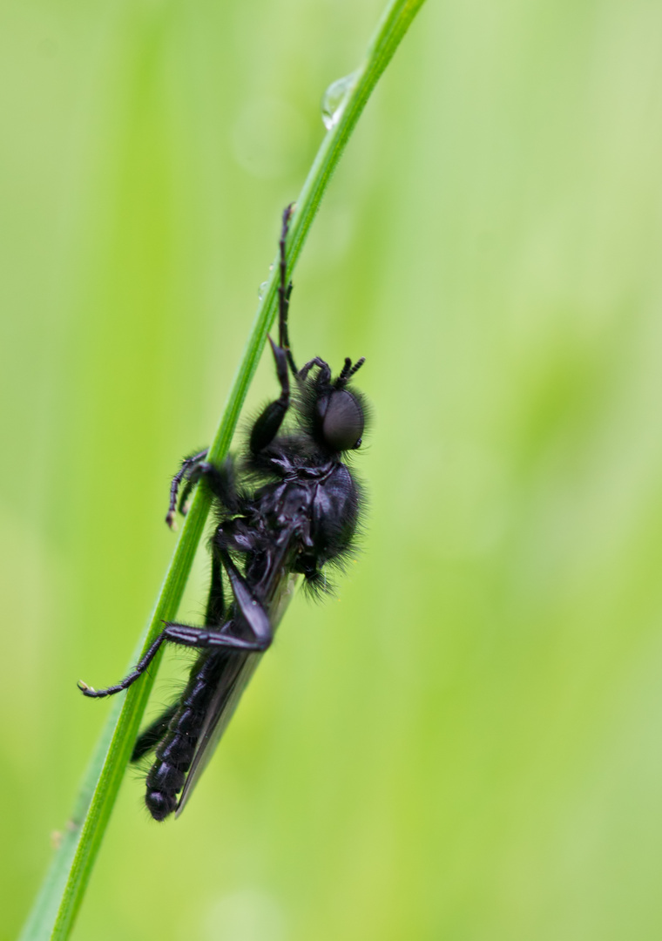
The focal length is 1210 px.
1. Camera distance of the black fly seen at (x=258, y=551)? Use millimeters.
28 millimeters
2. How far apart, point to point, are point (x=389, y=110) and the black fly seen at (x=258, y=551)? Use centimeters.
1.0 centimeters
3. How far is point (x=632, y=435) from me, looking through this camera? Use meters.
0.026 meters
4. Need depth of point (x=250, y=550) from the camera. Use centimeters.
2.7 centimeters
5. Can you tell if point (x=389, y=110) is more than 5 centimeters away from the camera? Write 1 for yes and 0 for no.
0
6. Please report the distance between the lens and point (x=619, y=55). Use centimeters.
2.5 centimeters
